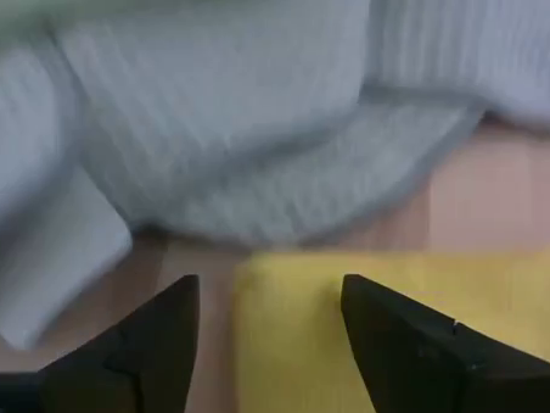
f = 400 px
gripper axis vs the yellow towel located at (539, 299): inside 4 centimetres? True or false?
false
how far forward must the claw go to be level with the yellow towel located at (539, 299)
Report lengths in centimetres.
~1 centimetre
